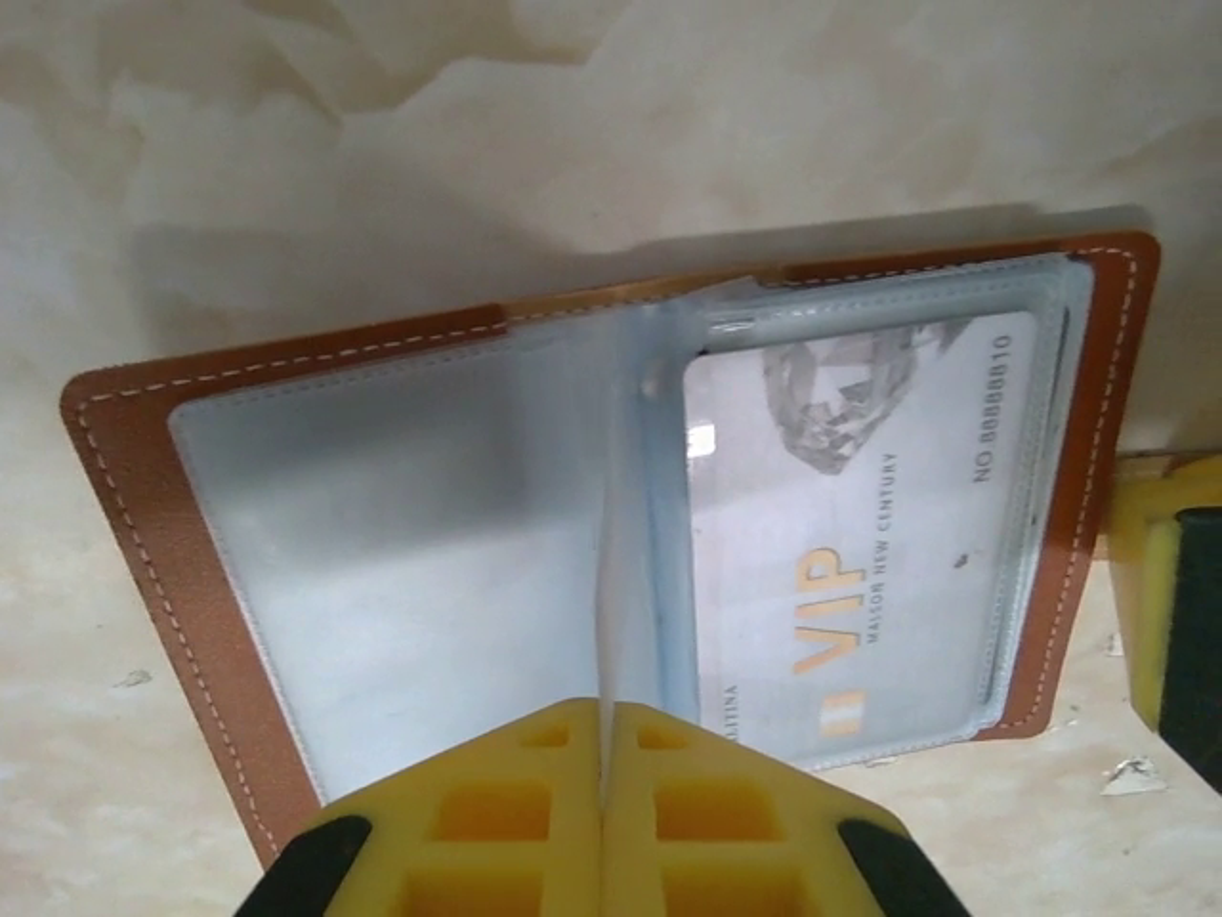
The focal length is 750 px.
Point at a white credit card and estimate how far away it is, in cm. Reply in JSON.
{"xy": [854, 467], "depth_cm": 11.9}
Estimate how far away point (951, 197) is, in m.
0.112
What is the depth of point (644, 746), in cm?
8.0
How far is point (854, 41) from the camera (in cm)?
10.2
